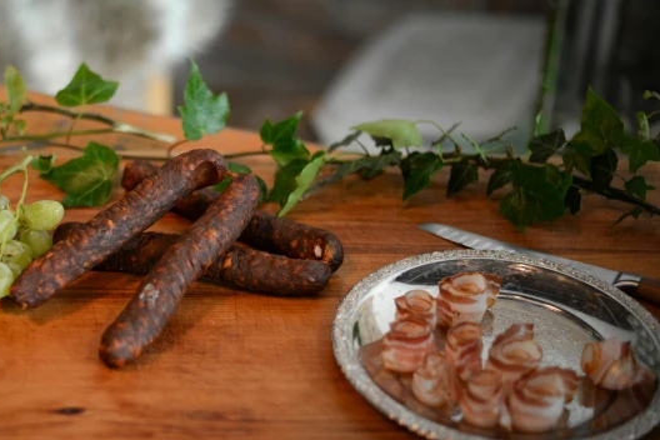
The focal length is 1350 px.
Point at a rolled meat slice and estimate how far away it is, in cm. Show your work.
Location: (541, 399)
Opposite edges: (513, 426), (571, 370)
Span in the image = sqrt((571 - 513)^2 + (426 - 370)^2) = 81 px
True span: about 4.5 cm
Distance = focal length * true span / span in the image = 1350 * 4.5 / 81 = 75.0 cm
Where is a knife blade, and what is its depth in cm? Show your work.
Location: (506, 246)
Opposite edges: (419, 226), (636, 281)
Span in the image = sqrt((636 - 419)^2 + (281 - 226)^2) = 224 px
True span: about 15.4 cm
Distance = focal length * true span / span in the image = 1350 * 15.4 / 224 = 92.8 cm
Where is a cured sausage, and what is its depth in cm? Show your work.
Location: (221, 270)
Opposite edges: (53, 236), (326, 281)
Span in the image = sqrt((326 - 53)^2 + (281 - 236)^2) = 277 px
True span: about 18.0 cm
Distance = focal length * true span / span in the image = 1350 * 18.0 / 277 = 87.7 cm
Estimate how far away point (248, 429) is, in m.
0.771
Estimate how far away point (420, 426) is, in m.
0.753
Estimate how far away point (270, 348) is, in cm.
83.1
